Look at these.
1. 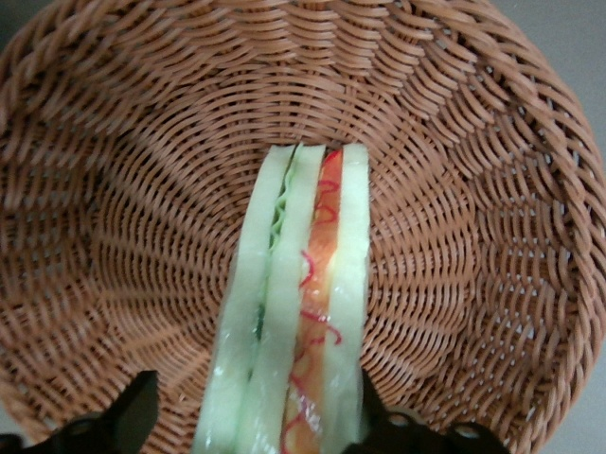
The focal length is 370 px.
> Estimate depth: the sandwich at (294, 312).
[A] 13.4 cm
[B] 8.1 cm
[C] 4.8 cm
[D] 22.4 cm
A
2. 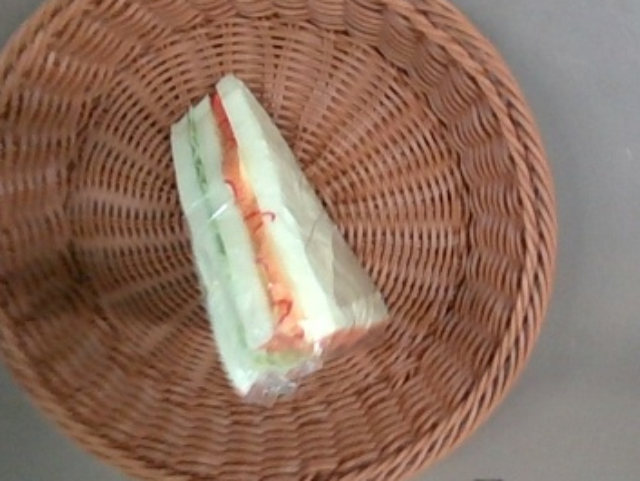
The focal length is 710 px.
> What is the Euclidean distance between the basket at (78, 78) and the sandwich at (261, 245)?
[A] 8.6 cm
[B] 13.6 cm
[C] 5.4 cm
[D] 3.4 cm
B
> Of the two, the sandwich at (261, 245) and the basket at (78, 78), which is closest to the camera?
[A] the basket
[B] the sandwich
B
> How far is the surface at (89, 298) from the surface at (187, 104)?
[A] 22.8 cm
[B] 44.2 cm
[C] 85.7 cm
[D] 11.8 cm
D
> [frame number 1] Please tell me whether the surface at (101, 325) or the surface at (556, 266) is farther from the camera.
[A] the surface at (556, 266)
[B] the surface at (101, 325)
B
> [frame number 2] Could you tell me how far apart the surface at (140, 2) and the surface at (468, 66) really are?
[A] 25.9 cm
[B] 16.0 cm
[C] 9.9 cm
B
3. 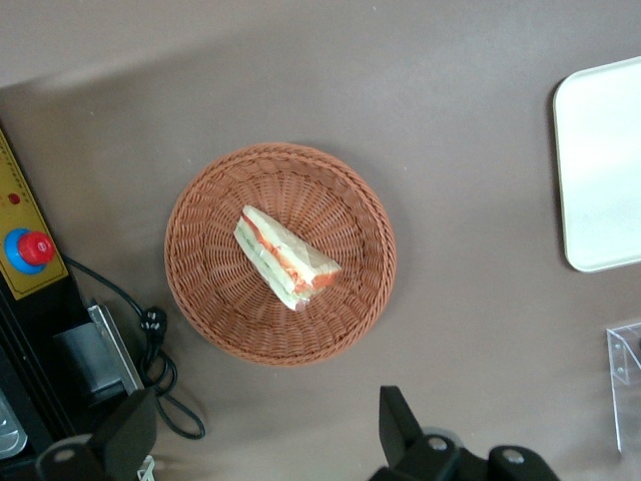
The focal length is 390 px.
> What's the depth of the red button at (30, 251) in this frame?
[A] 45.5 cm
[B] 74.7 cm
A
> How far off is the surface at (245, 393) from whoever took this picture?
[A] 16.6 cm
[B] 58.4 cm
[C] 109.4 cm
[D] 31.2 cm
B
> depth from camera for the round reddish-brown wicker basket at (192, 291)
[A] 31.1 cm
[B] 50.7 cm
B
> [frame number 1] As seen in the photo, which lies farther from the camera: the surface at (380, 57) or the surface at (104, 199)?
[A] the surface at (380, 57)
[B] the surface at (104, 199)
B
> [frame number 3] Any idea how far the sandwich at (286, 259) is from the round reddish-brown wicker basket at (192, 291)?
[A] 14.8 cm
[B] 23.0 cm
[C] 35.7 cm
A
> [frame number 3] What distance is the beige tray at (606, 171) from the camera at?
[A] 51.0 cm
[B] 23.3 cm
A
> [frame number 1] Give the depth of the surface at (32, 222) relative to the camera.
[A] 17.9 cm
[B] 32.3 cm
A
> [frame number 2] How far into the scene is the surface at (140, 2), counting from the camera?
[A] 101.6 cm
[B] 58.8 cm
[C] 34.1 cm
C
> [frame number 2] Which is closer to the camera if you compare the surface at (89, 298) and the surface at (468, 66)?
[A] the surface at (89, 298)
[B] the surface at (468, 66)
B
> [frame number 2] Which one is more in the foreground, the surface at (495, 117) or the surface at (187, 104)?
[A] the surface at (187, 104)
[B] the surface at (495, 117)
B
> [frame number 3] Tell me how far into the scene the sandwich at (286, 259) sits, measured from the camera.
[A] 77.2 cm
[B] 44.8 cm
B
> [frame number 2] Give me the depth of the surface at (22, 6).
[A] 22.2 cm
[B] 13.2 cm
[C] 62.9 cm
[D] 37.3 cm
D
